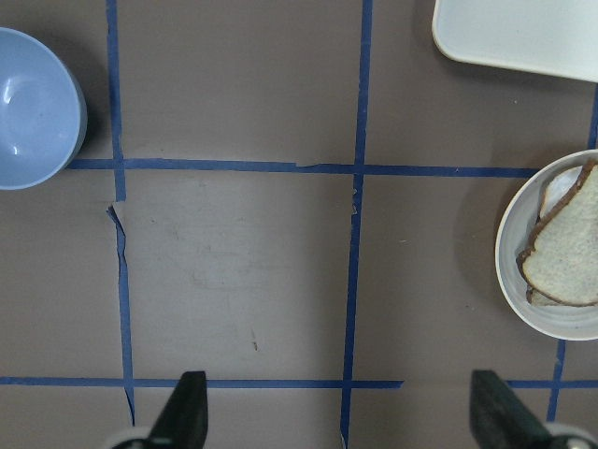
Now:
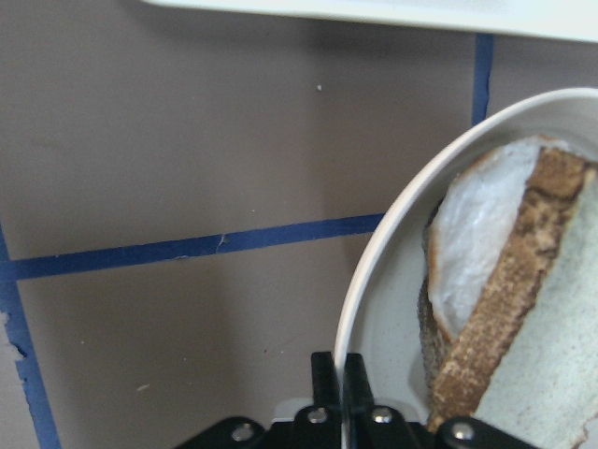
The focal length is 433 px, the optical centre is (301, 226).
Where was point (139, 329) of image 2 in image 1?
[409, 209]
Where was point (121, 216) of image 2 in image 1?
[414, 151]
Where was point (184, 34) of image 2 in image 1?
[460, 73]
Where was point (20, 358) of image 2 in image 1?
[354, 213]
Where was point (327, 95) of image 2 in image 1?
[518, 106]
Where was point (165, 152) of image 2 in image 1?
[440, 124]
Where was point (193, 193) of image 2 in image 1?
[448, 145]
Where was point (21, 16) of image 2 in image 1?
[397, 61]
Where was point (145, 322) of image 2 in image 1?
[412, 205]
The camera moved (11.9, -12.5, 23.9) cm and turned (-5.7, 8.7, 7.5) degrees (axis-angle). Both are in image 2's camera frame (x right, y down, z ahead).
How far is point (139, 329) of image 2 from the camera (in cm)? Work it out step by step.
Same point in image 1: (409, 209)
Lens distortion: small
Without the rotation = (409, 209) rotated by (5.7, -8.7, -7.5) degrees = (336, 157)
Disparity in x = 336 − 139 = 197 px
Pixels from centre = 336 − 301 = 35 px
Depth = (focal length × move right − pixels from centre × move ahead) ÷ disparity = (433 × 11.9 − 35 × 23.9) ÷ 197 = (5152.7 − 836.5) ÷ 197 = 4316.2 ÷ 197 = 21.9 cm
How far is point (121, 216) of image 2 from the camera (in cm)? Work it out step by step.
Same point in image 1: (414, 151)
Lens distortion: small
Without the rotation = (414, 151) rotated by (5.7, -8.7, -7.5) degrees = (334, 98)
Disparity in x = 334 − 121 = 213 px
Pixels from centre = 334 − 301 = 33 px
Depth = (focal length × move right − pixels from centre × move ahead) ÷ disparity = (433 × 11.9 − 33 × 23.9) ÷ 213 = (5152.7 − 788.7) ÷ 213 = 4364 ÷ 213 = 20.5 cm
